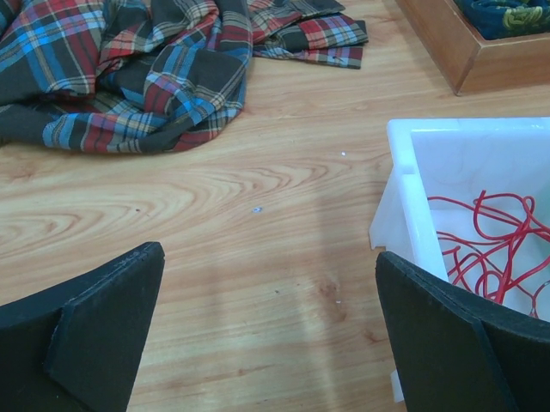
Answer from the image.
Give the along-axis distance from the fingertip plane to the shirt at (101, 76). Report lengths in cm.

Estimated 21.1 cm.

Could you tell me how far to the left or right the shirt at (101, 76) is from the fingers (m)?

About 0.151 m left, I think.

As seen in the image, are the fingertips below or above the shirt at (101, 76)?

In the image, the fingertips are below the shirt at (101, 76).

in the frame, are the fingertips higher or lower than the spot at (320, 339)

In the frame, the fingertips appear higher than the spot at (320, 339).

